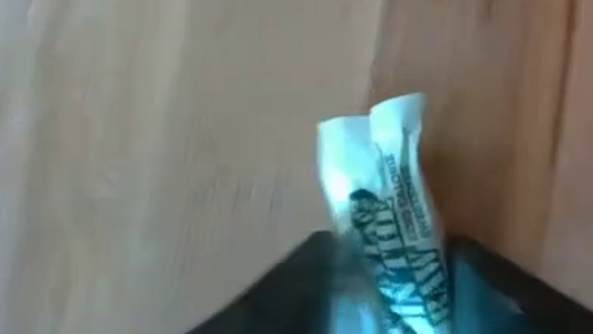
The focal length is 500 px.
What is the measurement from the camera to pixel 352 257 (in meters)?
0.087

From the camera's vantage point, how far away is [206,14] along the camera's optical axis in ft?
0.318

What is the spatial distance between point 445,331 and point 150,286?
0.055 m

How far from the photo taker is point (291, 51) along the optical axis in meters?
0.095

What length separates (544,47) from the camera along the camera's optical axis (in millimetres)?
89

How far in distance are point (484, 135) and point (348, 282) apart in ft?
0.121

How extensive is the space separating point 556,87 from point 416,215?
37mm

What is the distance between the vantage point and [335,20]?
94 millimetres

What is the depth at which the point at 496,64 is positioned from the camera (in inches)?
3.55

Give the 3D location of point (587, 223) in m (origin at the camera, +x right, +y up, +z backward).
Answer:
(0.054, -0.011, -0.087)

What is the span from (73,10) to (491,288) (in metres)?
0.091

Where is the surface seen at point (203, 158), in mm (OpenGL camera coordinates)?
(-17, 2, -96)

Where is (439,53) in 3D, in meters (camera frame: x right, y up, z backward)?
(0.027, 0.021, -0.091)

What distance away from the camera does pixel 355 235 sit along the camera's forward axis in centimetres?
8.6

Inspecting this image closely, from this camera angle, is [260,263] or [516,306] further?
[260,263]

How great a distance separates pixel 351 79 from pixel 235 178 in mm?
28

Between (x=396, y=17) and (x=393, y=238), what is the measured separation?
0.135 ft

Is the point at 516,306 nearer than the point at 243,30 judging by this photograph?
Yes

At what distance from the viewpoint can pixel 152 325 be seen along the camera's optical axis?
97 mm

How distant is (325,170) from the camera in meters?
0.089
